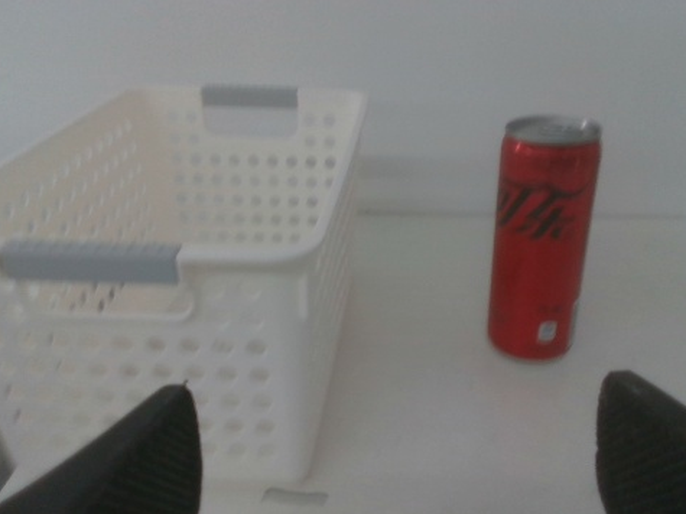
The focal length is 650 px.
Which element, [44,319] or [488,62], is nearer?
[44,319]

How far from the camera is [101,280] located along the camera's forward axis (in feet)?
0.875

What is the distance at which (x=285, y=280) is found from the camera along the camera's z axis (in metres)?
0.266

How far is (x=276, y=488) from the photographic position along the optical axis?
0.344 metres

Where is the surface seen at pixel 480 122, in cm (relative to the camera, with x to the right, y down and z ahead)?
(12.7, -12.5, 59.8)

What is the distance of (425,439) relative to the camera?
37.0 centimetres

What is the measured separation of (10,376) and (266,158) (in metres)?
0.260

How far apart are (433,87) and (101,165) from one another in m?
0.290

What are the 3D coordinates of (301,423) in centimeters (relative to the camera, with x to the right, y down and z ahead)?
(-2.0, 8.2, 32.2)

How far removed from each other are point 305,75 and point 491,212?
222 mm

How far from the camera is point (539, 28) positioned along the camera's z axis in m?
0.551

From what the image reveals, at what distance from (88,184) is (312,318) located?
236 mm

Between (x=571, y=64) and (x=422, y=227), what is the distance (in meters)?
0.195

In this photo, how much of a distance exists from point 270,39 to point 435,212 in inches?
8.80

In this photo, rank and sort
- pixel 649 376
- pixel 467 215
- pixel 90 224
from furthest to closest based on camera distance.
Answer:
pixel 467 215, pixel 90 224, pixel 649 376

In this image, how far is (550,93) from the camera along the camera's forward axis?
1.890ft

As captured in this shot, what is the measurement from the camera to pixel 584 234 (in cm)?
37.0

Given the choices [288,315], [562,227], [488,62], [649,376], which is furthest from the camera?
[488,62]

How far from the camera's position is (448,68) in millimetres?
577

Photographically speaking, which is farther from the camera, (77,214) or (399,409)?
(77,214)

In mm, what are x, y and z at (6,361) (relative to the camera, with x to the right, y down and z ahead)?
(-152, 48, 308)

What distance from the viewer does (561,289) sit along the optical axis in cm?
38.0

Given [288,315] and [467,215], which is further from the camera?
[467,215]
